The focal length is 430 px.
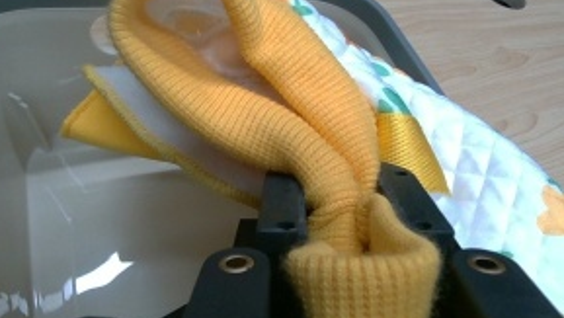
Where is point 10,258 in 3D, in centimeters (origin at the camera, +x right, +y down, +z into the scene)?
(-11.1, 4.1, 17.5)

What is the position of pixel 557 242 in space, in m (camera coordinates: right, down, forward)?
(0.074, 0.023, 0.110)

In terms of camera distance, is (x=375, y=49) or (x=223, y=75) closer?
(x=223, y=75)

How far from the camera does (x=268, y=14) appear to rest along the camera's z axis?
0.097 m

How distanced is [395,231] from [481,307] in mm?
22

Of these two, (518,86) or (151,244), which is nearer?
(151,244)

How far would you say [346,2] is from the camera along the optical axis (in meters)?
0.223

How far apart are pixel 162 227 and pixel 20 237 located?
6.2 centimetres

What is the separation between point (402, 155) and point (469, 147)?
0.105 feet

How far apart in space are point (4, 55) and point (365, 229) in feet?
0.576

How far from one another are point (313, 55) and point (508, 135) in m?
0.270

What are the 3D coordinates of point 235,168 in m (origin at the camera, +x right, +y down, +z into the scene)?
(-0.013, 0.003, 0.115)

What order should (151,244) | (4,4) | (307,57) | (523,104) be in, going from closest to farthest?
1. (307,57)
2. (4,4)
3. (151,244)
4. (523,104)

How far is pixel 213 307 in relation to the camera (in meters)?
0.061

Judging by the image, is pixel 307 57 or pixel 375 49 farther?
pixel 375 49

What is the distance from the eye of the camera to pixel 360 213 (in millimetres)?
92

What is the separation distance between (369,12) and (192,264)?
155 mm

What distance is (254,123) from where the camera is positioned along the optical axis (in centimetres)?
9.8

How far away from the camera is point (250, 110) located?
9.8cm

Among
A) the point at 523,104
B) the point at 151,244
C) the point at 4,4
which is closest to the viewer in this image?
the point at 4,4

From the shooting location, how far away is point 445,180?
0.135m

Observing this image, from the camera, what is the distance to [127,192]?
224mm

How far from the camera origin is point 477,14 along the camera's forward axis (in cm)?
40.2
